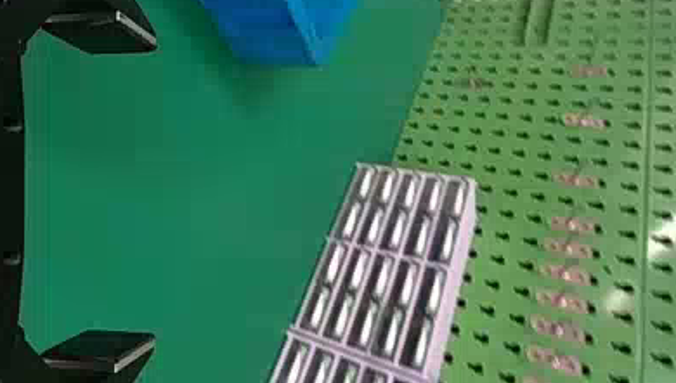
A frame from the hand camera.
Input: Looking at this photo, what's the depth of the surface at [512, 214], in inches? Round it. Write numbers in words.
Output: Twenty-nine inches.
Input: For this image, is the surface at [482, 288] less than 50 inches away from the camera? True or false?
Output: True.
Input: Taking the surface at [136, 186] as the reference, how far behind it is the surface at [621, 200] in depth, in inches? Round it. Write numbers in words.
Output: Fourteen inches.
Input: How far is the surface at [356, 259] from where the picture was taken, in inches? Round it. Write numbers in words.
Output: Twenty-five inches.
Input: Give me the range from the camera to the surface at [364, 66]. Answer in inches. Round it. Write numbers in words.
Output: Twenty-eight inches.
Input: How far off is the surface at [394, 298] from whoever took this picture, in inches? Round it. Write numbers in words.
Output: Twenty-three inches.
